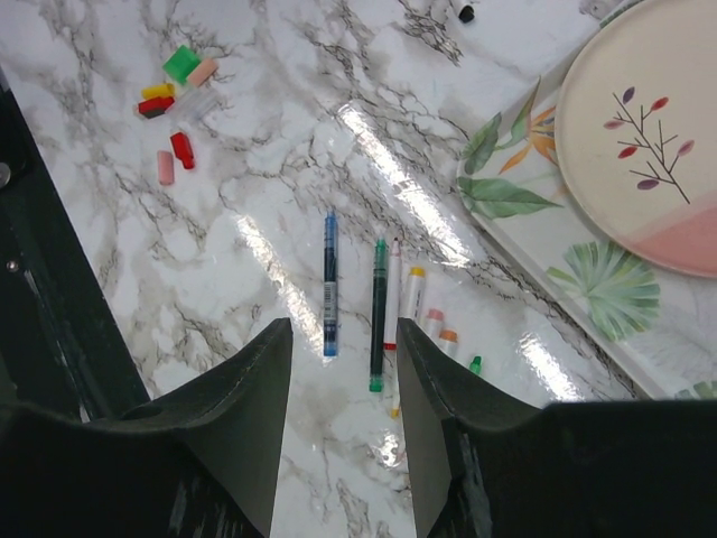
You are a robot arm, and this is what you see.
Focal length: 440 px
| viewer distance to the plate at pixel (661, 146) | 11.6 inches |
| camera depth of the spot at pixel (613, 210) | 11.7 inches |
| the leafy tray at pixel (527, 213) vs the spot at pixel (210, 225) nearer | The leafy tray at pixel (527, 213) |
